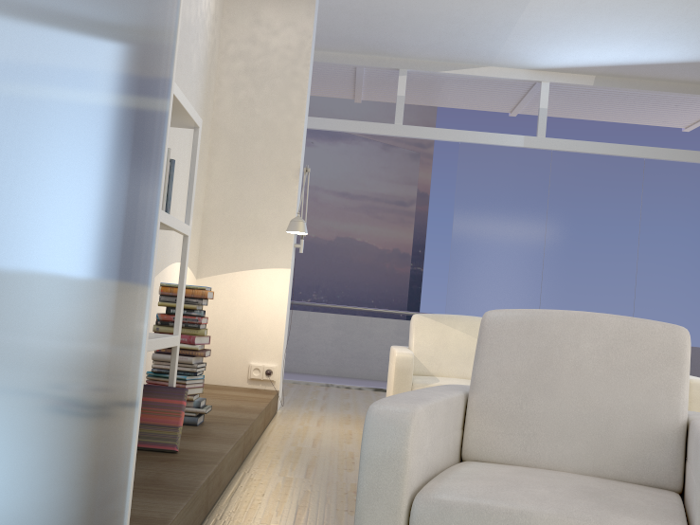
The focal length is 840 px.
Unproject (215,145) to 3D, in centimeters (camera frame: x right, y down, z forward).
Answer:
(-103, -90, 644)

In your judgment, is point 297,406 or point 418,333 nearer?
point 418,333

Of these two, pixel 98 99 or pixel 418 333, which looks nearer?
pixel 98 99

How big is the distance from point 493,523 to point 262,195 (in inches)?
185

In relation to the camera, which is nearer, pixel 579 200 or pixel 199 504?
pixel 199 504

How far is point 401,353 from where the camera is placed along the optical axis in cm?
581

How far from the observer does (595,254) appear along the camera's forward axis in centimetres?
903

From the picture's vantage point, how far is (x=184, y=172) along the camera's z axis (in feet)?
18.3

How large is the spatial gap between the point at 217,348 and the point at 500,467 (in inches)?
165

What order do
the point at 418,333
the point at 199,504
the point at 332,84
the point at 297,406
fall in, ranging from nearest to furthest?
the point at 199,504 < the point at 418,333 < the point at 297,406 < the point at 332,84

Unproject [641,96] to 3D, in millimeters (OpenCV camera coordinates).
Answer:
(3254, -1854, 9449)

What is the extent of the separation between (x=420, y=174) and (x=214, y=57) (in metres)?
10.8

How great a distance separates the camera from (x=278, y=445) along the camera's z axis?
479 cm

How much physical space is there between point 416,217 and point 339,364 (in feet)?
23.7

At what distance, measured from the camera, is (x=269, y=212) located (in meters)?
6.41

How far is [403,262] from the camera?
15968mm

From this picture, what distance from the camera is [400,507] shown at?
6.71ft

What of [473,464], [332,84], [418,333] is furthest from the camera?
[332,84]

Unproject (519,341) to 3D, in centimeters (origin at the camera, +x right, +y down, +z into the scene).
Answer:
(53, 25, 262)

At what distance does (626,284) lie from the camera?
9.01 metres

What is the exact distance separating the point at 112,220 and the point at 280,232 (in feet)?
15.8

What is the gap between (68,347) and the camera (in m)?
1.40

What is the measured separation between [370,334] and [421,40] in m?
3.51
